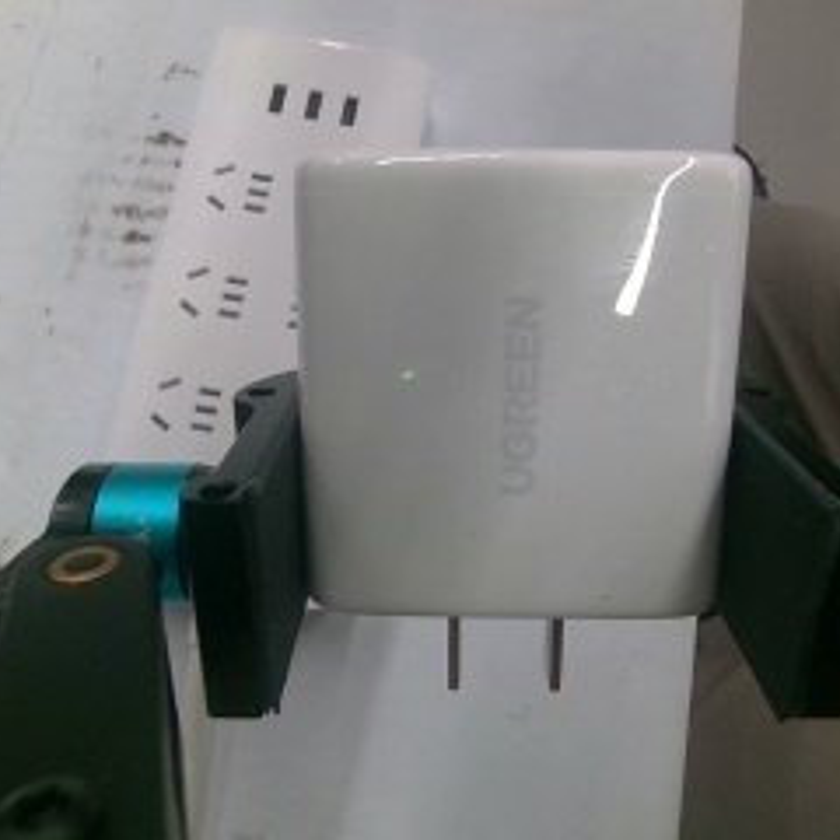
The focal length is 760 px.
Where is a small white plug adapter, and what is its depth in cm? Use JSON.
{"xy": [523, 274], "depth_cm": 8.4}
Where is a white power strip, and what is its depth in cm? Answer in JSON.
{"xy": [302, 96], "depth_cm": 29.0}
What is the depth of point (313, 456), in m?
0.091
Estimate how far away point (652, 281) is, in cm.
8.4
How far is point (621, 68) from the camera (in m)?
0.335
